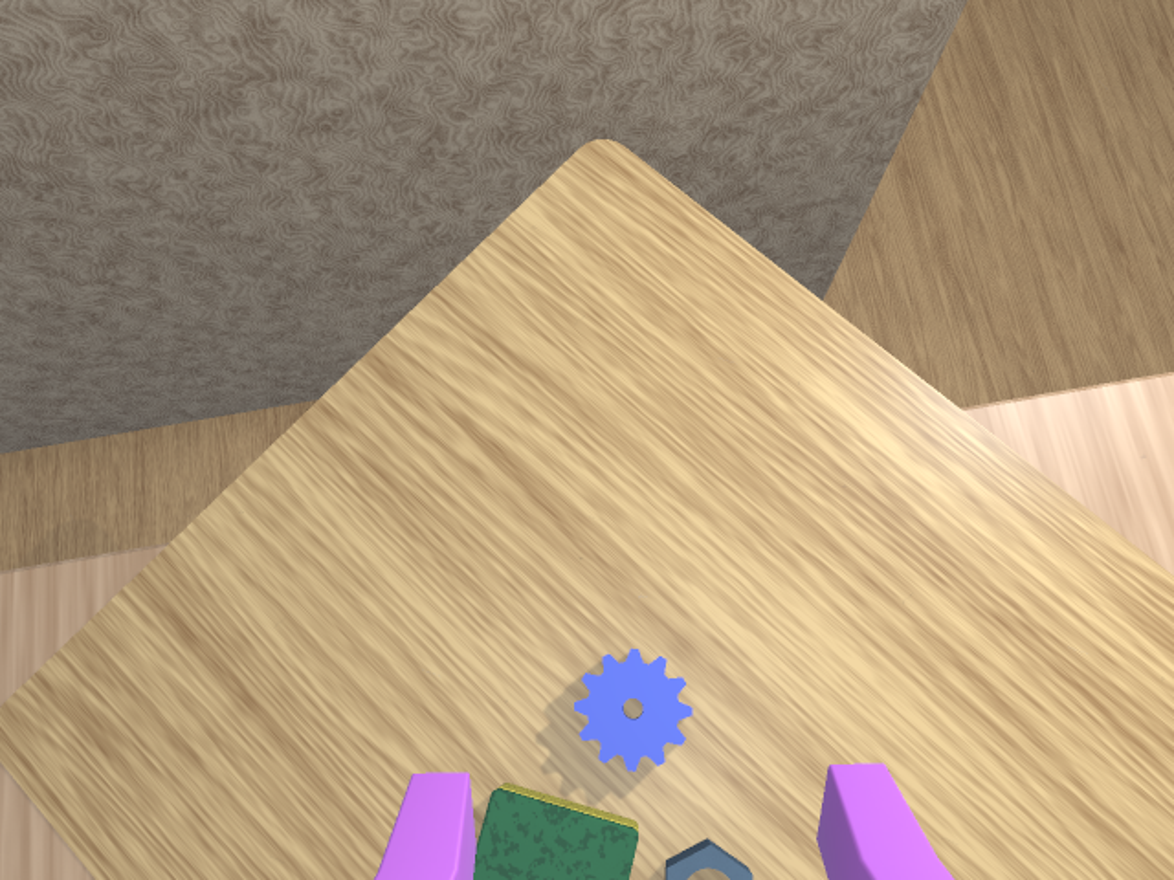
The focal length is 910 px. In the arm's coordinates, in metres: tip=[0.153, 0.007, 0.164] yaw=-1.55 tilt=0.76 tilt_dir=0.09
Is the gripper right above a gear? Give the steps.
Gear: at (641, 728)
Where the gripper would land if lowered straight down: (638, 734)
Gap right in the picture: about 0.001 m
Gap up in the picture: about 0.002 m
Picture right, in the arm's axes = (cos(yaw), sin(yaw)) = (cos(-1.55), sin(-1.55)) = (0.021, -1.000)
Picture up, in the arm's axes = (-sin(yaw), cos(yaw)) = (1.000, 0.021)
Move = gap right * picture right + gap up * picture up = 0.001 * (0.021, -1.000) + 0.002 * (1.000, 0.021) = (0.002, -0.001) m
Goal = tip + move = (0.153, 0.007) + (0.002, -0.001) = (0.155, 0.006) m
Distance to move = sqrt(0.002^2 + (-0.001)^2) = 0.002 m
Lined up (within 0.02 m)? 0.002 < 0.02, so yes
